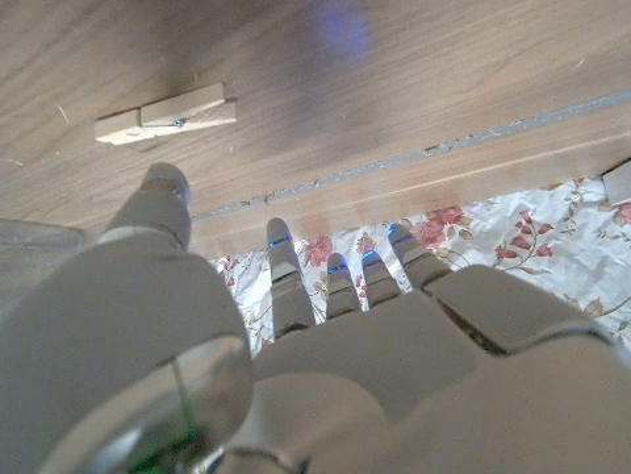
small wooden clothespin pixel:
(166,115)
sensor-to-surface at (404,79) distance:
16.3 cm
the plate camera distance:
not in the image
